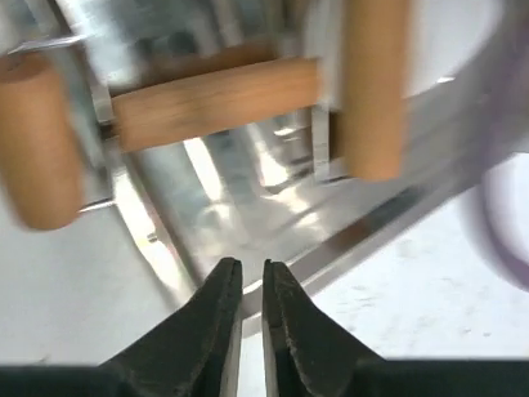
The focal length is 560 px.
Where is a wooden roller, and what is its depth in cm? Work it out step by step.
Position in the image: (215, 101)
Edges: (210, 73), (224, 129)
Size in pixels = sqrt((224 - 210)^2 + (129 - 73)^2) = 58 px
True size ≈ 2.3 cm
Distance = focal length * true size / size in pixels = 560 * 2.3 / 58 = 22.2 cm
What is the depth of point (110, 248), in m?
0.252
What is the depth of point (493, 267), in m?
0.405
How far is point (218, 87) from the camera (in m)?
0.220
